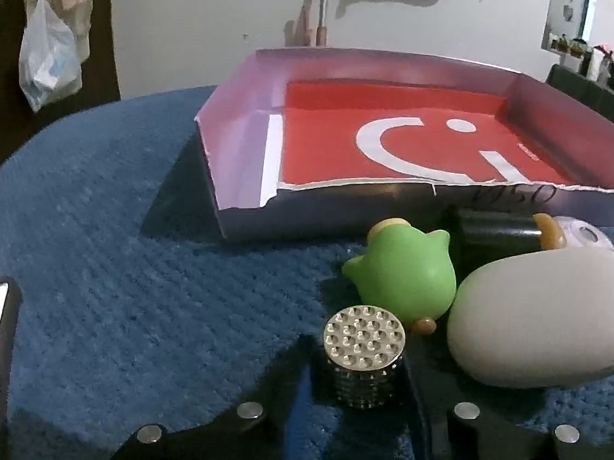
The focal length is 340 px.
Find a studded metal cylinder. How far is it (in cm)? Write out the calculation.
Pixel: (363, 337)
Opposite edges: (331, 364), (403, 347)
Span in the image = sqrt((403 - 331)^2 + (364 - 347)^2) = 74 px
Real span: about 2.3 cm
Depth = focal length * real span / span in the image = 340 * 2.3 / 74 = 10.6 cm
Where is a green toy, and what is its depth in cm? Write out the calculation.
Pixel: (405, 273)
Opposite edges: (367, 245), (454, 295)
Span in the image = sqrt((454 - 367)^2 + (295 - 245)^2) = 100 px
Real span: about 4.0 cm
Depth = focal length * real span / span in the image = 340 * 4.0 / 100 = 13.6 cm
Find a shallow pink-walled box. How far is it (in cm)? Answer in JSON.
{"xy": [263, 152], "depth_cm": 24.6}
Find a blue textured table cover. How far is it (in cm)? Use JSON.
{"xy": [145, 320], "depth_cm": 12.8}
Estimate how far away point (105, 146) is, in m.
0.260
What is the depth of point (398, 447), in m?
0.102
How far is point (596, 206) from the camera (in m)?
0.190
